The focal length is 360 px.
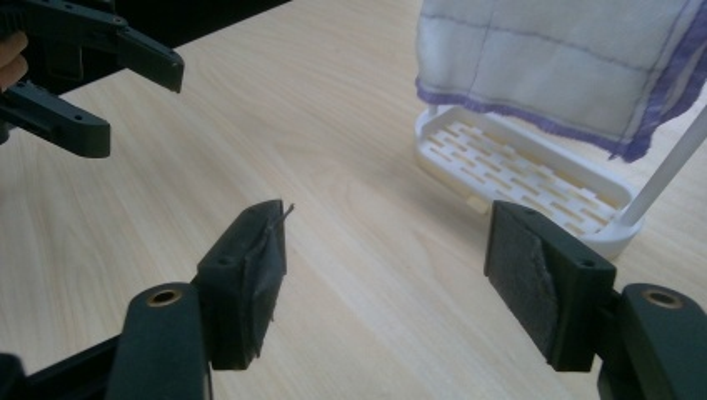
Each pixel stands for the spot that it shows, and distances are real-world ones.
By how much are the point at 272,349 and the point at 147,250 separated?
0.130m

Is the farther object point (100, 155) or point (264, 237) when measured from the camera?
point (100, 155)

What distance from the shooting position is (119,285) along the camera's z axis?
0.820 feet

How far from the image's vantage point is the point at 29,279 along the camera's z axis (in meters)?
0.262

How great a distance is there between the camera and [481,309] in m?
0.212

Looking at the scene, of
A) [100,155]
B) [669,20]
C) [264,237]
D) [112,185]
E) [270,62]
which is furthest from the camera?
[270,62]

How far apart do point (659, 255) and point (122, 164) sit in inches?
16.82

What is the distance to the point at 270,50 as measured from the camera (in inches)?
18.01

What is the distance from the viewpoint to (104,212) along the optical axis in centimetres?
29.8

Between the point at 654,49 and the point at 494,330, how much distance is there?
5.97 inches

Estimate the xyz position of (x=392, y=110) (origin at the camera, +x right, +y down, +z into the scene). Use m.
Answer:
(0.038, -0.086, 0.349)

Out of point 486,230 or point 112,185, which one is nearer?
point 486,230

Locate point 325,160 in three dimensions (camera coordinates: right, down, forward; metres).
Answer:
(-0.023, -0.033, 0.311)

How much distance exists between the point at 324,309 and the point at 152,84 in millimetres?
370

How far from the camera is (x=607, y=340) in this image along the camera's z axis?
66 millimetres

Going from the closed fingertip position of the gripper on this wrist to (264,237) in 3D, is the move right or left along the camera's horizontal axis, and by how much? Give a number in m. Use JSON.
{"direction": "left", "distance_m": 0.028}

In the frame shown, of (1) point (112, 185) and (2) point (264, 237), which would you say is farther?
(1) point (112, 185)

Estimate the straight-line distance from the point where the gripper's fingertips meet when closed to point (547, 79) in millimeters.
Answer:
125

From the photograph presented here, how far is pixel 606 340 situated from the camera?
0.217ft

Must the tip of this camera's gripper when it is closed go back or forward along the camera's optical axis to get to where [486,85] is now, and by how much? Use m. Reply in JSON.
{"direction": "forward", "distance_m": 0.083}

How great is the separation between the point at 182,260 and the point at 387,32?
0.364m

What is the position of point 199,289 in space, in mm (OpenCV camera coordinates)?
(-28, 16, 66)

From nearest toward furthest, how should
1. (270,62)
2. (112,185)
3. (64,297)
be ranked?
(64,297), (112,185), (270,62)

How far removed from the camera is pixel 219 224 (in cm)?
27.7

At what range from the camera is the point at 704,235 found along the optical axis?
0.747 feet

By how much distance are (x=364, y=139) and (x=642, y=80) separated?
0.679 feet

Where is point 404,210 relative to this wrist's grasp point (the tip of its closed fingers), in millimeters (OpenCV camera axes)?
(29, 1, 154)
